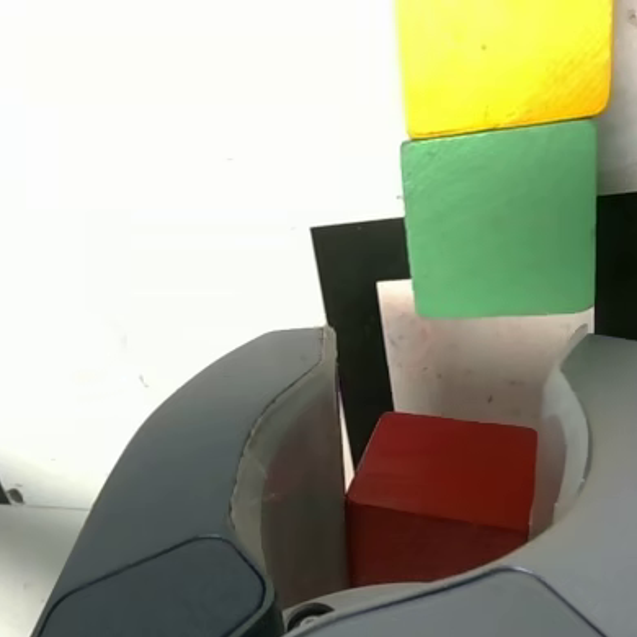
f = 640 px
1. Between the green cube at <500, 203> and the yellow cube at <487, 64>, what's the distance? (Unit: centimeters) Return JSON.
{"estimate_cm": 2.7}
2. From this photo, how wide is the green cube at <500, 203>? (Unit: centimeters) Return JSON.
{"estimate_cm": 4.0}
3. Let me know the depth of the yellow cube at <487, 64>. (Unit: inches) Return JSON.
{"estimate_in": 4.9}
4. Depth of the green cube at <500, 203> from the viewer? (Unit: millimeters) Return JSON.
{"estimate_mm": 135}
